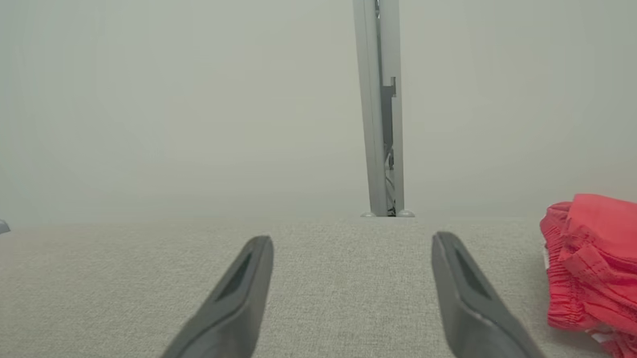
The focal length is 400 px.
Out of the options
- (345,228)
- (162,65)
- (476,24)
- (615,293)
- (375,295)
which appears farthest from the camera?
(162,65)

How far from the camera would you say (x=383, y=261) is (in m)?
0.377

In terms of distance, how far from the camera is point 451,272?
0.089 metres

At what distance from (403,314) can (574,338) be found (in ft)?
0.393

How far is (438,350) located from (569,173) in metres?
0.584

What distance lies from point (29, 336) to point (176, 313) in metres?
0.124

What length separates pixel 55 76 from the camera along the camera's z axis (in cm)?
86.9

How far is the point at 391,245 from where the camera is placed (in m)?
0.412

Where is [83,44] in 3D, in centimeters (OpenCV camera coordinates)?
(-46.2, -26.4, 82.7)

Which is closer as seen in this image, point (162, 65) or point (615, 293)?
point (615, 293)

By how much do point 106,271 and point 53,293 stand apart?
0.051 m

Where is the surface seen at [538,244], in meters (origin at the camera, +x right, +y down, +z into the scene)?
(0.220, 0.065, 0.377)

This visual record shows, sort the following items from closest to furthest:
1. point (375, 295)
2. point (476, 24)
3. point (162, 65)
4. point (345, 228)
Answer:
point (375, 295) < point (345, 228) < point (476, 24) < point (162, 65)

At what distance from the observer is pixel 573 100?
649 millimetres

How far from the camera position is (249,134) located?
81.3cm

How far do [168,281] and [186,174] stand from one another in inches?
20.42

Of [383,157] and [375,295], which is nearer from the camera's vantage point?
[375,295]

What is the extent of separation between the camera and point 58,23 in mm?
824

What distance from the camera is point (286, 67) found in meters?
0.751

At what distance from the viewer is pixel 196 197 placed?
89.3 centimetres

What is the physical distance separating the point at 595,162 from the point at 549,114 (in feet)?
0.404

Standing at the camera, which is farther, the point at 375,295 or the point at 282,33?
the point at 282,33

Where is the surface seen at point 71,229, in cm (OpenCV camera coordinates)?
(-35.9, 7.5, 59.4)
